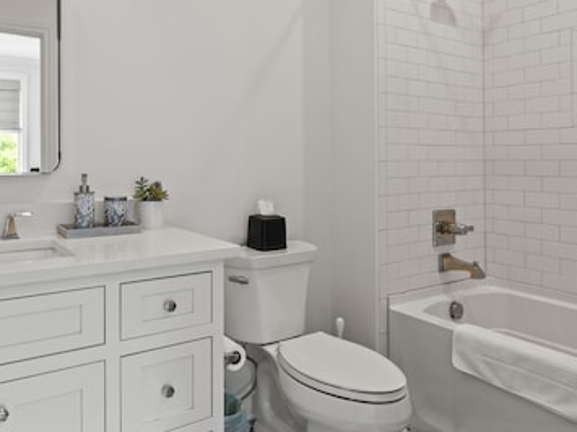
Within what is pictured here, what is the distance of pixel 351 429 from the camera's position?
170 centimetres

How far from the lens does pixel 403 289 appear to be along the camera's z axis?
2.50m

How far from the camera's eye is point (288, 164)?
94.2 inches

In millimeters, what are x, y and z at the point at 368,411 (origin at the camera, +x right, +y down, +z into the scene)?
(236, 614, 1677)

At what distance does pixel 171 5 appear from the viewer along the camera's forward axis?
6.35ft

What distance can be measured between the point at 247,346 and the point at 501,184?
5.44 ft

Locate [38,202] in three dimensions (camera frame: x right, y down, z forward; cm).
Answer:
(-91, -5, 166)

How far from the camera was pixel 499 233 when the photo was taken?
9.54 ft

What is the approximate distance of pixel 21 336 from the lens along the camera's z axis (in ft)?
3.80

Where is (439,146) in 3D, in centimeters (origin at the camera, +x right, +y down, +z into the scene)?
(76, -37, 264)

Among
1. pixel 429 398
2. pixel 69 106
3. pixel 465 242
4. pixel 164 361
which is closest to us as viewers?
pixel 164 361

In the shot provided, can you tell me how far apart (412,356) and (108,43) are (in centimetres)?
189

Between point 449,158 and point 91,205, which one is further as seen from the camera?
point 449,158

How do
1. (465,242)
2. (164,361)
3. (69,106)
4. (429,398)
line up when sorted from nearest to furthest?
(164,361), (69,106), (429,398), (465,242)

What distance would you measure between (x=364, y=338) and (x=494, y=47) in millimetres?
1724

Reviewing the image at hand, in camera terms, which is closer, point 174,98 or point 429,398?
point 174,98

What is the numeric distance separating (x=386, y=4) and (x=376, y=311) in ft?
4.72

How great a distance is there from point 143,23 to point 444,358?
188 centimetres

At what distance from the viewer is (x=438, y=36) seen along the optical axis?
8.46 ft

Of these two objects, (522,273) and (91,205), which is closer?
(91,205)

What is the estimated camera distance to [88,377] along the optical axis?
1280 mm

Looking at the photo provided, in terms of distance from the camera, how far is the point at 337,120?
2510mm

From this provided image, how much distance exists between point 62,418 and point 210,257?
22.8 inches
